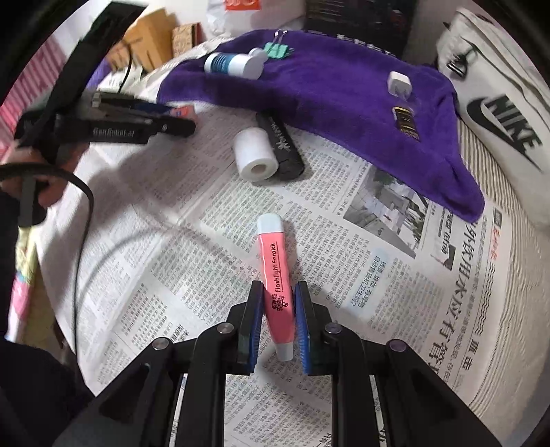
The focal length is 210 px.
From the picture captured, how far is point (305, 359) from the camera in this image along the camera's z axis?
6.7 centimetres

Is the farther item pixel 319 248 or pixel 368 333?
pixel 319 248

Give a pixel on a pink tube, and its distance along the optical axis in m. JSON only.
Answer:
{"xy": [276, 275], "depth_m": 0.116}

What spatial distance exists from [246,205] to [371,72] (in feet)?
0.901

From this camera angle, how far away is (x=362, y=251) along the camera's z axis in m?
0.134

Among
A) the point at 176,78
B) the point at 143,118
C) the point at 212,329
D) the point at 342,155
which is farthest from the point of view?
the point at 176,78

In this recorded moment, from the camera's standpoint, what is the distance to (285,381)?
10.4 centimetres

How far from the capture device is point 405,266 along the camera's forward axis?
0.418ft

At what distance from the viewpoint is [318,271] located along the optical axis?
0.130 metres

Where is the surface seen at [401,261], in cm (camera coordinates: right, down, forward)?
(8.5, 1.9, 12.9)

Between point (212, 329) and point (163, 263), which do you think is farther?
point (163, 263)

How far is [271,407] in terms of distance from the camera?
98mm

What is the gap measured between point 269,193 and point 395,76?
0.230m

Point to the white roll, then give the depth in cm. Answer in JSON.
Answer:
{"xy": [255, 154], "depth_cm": 13.5}

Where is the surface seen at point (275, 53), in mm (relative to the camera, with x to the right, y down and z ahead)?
(-6, -272, 232)

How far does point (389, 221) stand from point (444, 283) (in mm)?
66

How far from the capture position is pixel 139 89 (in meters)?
0.260

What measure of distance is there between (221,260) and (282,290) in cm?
4.6

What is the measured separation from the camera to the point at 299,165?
0.150 metres
